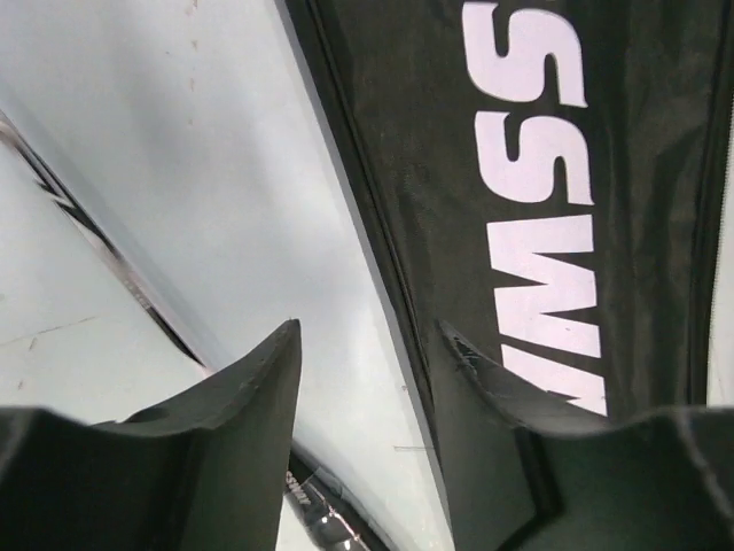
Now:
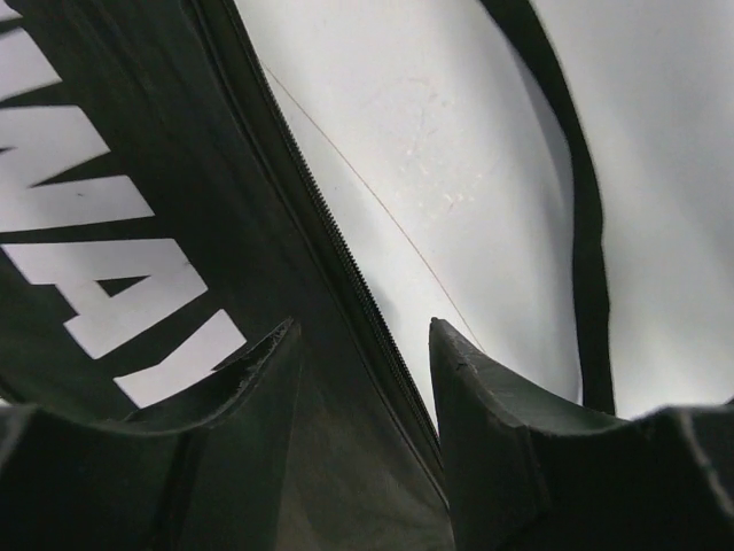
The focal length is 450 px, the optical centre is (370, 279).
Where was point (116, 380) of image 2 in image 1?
hidden
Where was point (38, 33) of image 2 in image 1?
[601, 220]
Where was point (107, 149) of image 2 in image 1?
[596, 304]
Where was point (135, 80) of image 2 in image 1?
[640, 269]
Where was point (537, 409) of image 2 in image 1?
on the gripper
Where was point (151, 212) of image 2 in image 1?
[599, 355]
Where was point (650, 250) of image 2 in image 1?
out of view
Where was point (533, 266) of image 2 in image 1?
out of view
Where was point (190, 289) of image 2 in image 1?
hidden
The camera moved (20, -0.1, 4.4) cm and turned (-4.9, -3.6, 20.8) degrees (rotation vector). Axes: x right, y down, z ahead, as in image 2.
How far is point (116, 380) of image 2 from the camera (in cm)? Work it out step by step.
Same point in image 1: hidden, so can't triangulate
Estimated depth: about 17.2 cm
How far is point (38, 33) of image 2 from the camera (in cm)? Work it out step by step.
Same point in image 1: (601, 220)
Lens distortion: small
Without the rotation = (601, 220) rotated by (4.9, 3.6, -20.8) degrees = (598, 90)
Disparity in x = 598 - 38 = 560 px
Pixels from centre = 598 - 370 = 228 px
Depth = (focal length * move right - pixels from centre * move ahead) / disparity = (450 * 20 - 228 * 4.4) / 560 = (9000 - 1003.2) / 560 = 7996.8 / 560 = 14.3 cm
